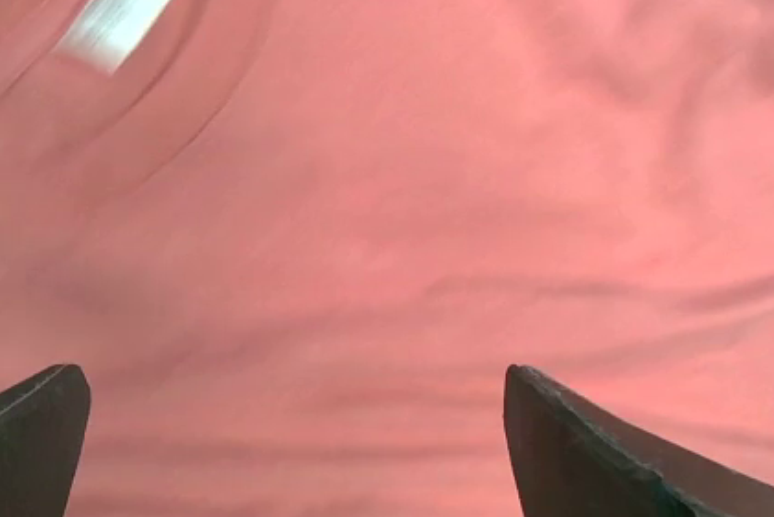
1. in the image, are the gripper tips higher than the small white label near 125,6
No.
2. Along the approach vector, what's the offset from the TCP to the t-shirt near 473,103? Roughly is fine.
15 centimeters.
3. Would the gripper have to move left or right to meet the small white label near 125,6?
Left.
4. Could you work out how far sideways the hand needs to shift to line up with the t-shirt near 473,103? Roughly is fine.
6 centimeters right.
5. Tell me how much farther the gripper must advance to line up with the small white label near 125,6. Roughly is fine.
13 centimeters.
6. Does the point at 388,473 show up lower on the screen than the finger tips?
Yes.
